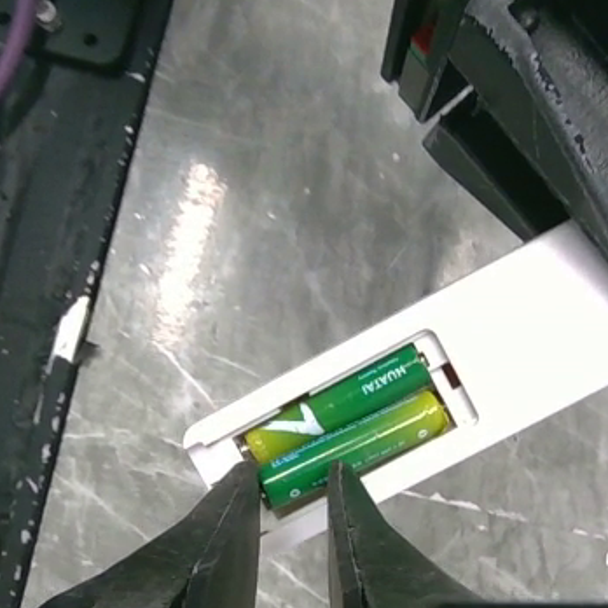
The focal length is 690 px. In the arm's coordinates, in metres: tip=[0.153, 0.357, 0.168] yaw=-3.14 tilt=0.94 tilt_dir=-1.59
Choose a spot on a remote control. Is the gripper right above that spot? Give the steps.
Remote control: pixel (584, 313)
Going straight down, the gripper lands at: (292, 481)
Offset right in the image: about 0.060 m
Offset up in the image: about 0.036 m
Image right, in the arm's axes = (cos(yaw), sin(yaw)) = (cos(-3.14), sin(-3.14)) = (-1.000, -0.002)
Image up, in the arm's axes = (-sin(yaw), cos(yaw)) = (0.002, -1.000)
Move = offset right * image right + offset up * image up = 0.060 * (-1.000, -0.002) + 0.036 * (0.002, -1.000) = (-0.060, -0.036) m
New position = tip + move = (0.153, 0.357) + (-0.060, -0.036) = (0.093, 0.321) m
Distance to move = sqrt((-0.060)^2 + (-0.036)^2) = 0.070 m
Lined up (within 0.02 m)? 0.070 >= 0.02, so no
